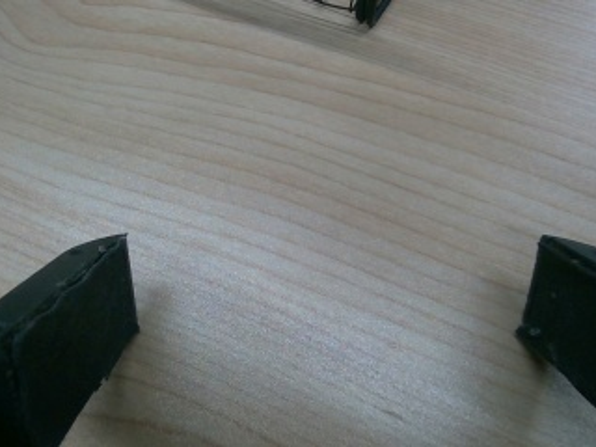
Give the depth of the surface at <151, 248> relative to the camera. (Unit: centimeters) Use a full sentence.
Seen from the camera, the surface at <151, 248> lies at a depth of 11.0 centimeters.
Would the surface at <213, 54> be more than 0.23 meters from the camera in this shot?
No
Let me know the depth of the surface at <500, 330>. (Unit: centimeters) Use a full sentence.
From where the picture was taken, the surface at <500, 330> is about 10.2 centimeters away.
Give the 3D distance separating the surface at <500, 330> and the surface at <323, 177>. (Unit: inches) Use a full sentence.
The segment joining the surface at <500, 330> and the surface at <323, 177> has a length of 2.4 inches.
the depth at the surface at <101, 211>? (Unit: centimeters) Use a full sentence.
In camera coordinates, the surface at <101, 211> has a depth of 11.5 centimeters.
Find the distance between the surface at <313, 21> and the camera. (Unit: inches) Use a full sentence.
From the lens, the surface at <313, 21> is about 5.9 inches away.
